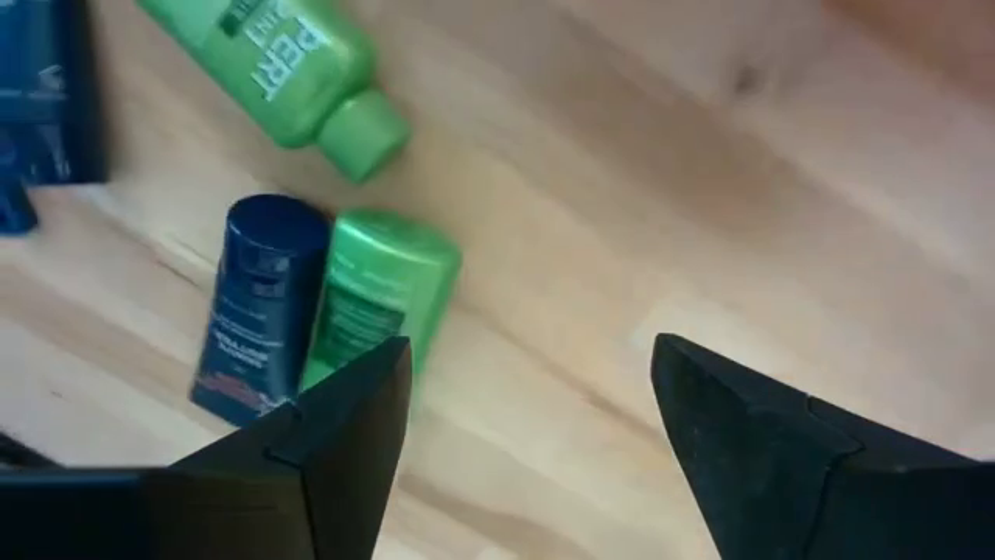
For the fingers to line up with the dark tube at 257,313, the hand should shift 8.4 centimetres to the left.
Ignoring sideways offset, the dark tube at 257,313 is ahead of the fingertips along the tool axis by 4.6 centimetres.
